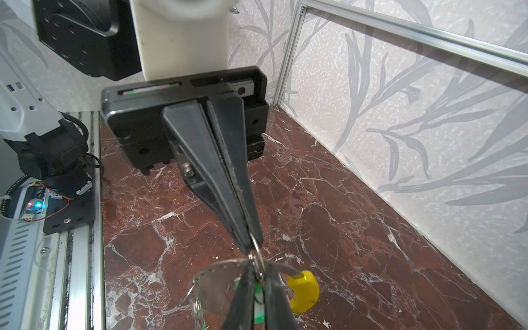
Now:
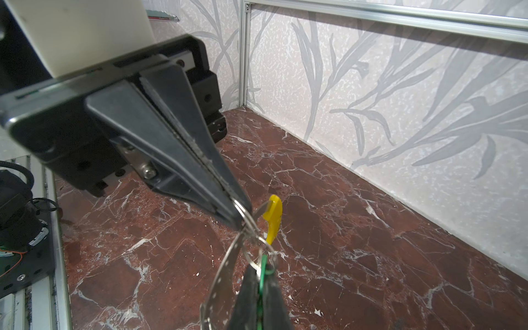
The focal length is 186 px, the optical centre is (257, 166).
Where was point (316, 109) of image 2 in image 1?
[352, 124]
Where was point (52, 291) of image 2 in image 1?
[90, 239]
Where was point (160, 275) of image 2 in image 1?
[183, 250]
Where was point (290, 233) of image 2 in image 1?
[309, 240]
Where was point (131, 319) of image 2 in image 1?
[154, 283]
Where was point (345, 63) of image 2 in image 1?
[394, 84]
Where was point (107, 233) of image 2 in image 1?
[140, 199]
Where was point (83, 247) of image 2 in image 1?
[119, 207]
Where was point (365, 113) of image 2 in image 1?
[404, 139]
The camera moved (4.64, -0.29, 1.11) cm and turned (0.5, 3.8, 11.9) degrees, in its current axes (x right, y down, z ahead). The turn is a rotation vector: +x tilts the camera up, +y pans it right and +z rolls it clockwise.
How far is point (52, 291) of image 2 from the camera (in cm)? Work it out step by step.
In image 1: (90, 239)
Lens distortion: small, but non-square pixels can throw off triangulation
Depth by eye ≈ 31.4 cm
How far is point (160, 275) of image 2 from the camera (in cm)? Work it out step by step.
In image 1: (183, 250)
Lens distortion: small, but non-square pixels can throw off triangulation
Depth by eye ≈ 34.5 cm
